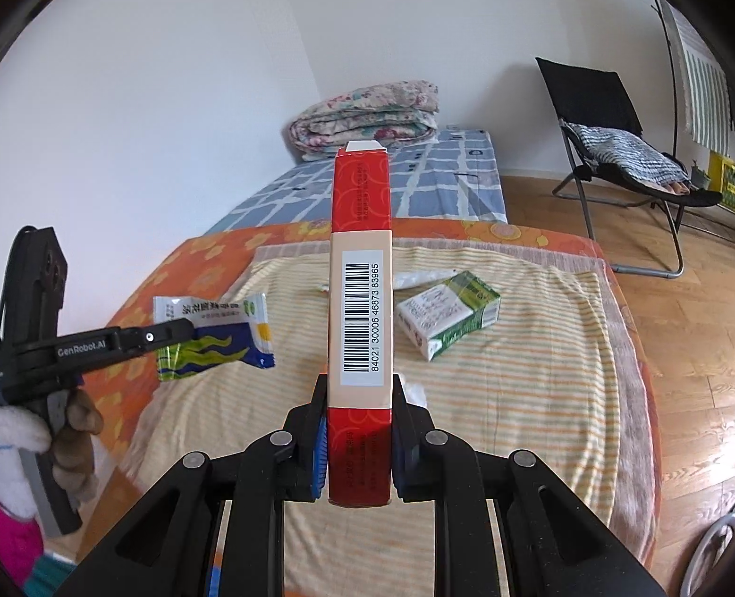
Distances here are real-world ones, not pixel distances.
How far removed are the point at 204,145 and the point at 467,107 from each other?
1372mm

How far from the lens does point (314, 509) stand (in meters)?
0.207

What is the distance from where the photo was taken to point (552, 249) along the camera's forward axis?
441 mm

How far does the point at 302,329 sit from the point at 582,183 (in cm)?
182.8

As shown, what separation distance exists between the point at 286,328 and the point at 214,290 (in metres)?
0.257

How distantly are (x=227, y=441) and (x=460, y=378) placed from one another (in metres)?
0.265

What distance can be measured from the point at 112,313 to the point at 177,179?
1.667ft

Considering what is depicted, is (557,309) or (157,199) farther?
(157,199)

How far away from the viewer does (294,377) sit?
323mm

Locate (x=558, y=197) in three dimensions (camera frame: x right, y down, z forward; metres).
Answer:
(0.984, -0.524, 1.199)

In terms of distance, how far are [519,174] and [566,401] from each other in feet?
5.519

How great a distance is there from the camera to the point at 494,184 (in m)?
0.703

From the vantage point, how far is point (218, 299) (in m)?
0.507

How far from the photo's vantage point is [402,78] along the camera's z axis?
4.369ft

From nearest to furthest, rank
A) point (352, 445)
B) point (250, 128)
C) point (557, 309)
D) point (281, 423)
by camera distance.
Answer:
point (352, 445), point (281, 423), point (557, 309), point (250, 128)

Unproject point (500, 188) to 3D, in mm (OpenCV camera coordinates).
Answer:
(352, -293, 675)

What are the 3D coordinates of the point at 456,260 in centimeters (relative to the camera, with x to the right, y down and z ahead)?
(13.5, -5.7, 42.3)

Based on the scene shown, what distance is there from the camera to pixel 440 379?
287 millimetres

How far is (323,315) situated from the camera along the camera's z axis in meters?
0.393

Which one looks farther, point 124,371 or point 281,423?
point 124,371

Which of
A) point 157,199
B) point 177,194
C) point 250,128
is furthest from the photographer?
point 250,128

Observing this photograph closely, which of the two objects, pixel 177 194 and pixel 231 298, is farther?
pixel 177 194

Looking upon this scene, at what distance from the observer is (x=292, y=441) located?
0.074m
